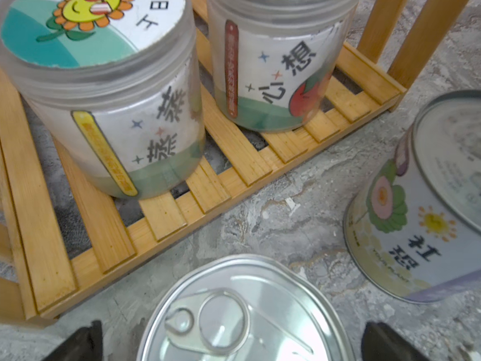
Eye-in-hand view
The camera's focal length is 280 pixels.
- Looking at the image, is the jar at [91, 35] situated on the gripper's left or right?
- Left.
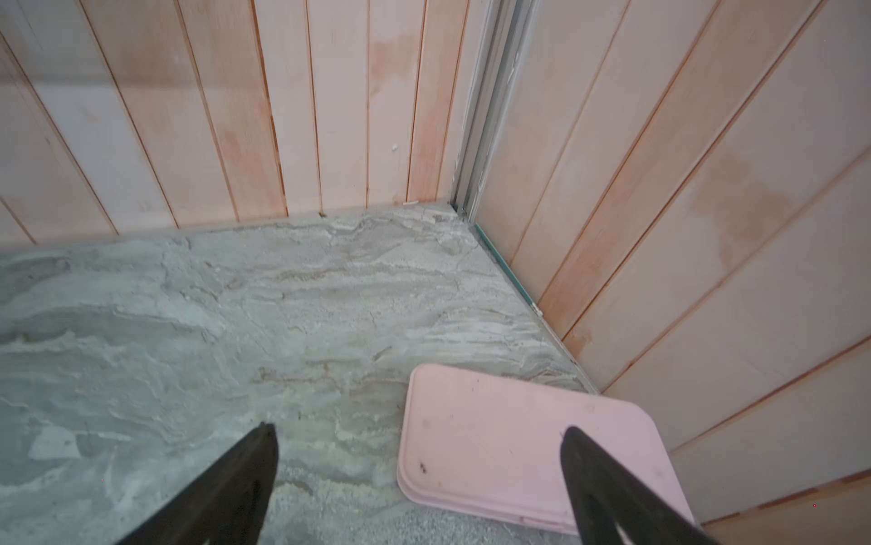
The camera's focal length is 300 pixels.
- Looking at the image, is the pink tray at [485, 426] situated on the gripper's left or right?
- Right.
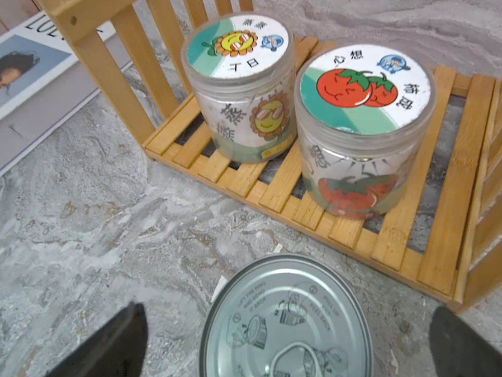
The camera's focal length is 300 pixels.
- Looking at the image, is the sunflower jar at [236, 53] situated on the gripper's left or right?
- Left.
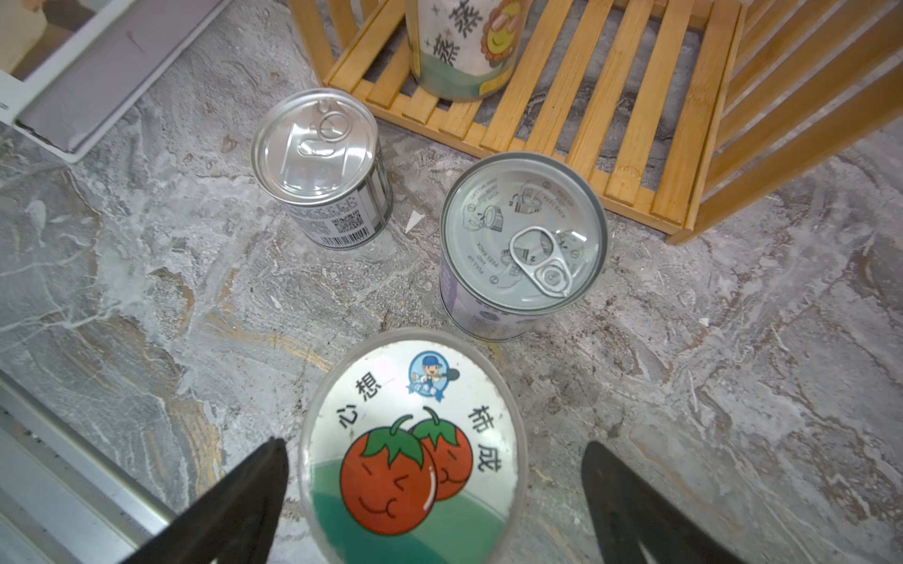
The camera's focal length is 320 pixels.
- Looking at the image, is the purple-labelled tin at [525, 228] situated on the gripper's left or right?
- Right.
